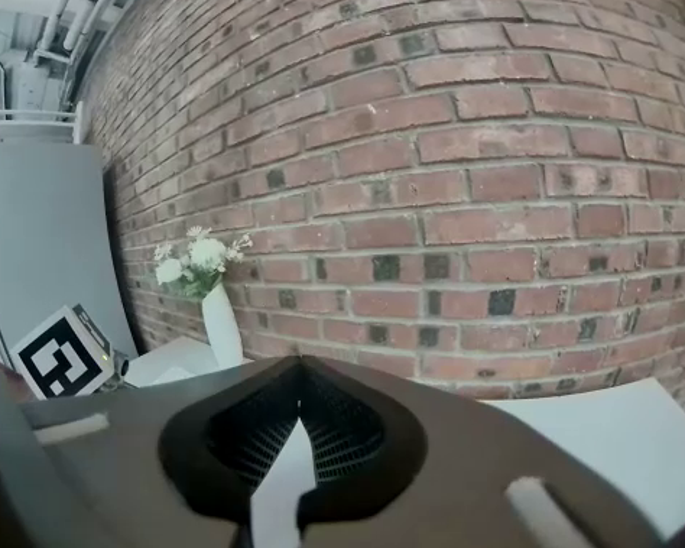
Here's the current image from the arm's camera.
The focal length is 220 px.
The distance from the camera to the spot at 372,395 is 7cm.
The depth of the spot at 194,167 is 41cm.
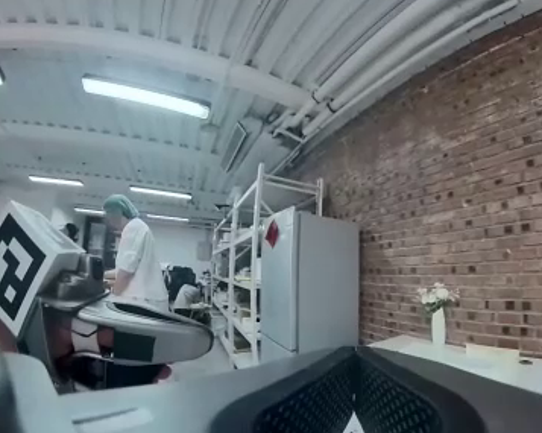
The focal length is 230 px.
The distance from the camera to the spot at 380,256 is 139cm.
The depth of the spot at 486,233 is 74cm.
